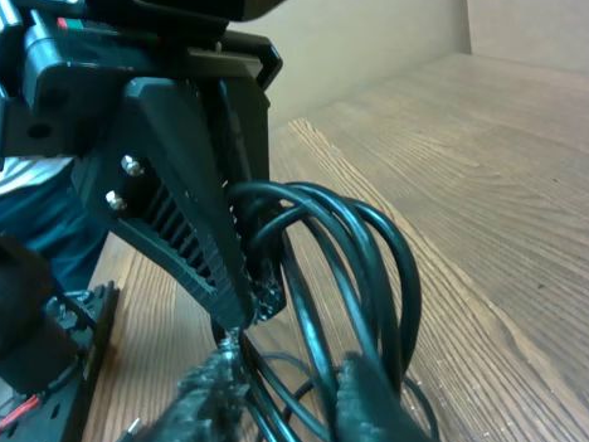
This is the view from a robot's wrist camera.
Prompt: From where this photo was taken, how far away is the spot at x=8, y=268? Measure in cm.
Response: Its depth is about 33.6 cm.

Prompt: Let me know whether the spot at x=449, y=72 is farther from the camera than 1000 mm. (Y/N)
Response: N

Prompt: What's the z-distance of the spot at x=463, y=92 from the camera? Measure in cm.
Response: It's 71.5 cm away.

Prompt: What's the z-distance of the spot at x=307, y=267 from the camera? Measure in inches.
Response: The spot at x=307, y=267 sits about 17.7 in away.

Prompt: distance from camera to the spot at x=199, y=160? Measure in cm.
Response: Its depth is about 12.1 cm.

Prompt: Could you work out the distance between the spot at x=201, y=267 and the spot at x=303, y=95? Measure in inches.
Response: Estimated: 32.4 in.

